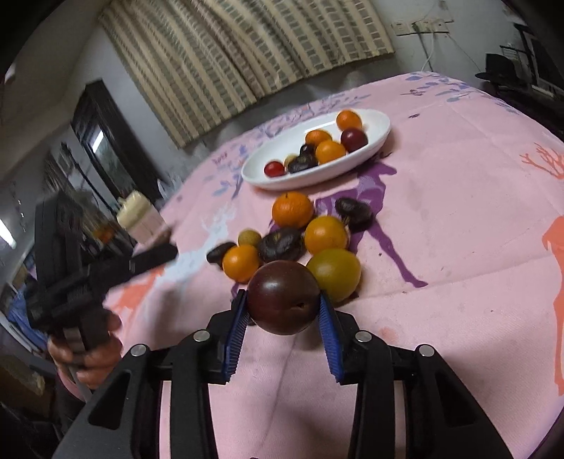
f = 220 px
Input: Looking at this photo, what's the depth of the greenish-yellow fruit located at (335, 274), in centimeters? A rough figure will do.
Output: about 13cm
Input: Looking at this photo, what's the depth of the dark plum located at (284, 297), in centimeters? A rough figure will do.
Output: about 10cm
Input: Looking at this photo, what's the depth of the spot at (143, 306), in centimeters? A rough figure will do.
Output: about 28cm
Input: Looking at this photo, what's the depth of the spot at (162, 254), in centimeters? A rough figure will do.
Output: about 15cm
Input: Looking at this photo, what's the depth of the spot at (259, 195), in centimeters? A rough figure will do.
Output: about 32cm
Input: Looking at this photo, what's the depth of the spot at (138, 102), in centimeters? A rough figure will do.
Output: about 109cm
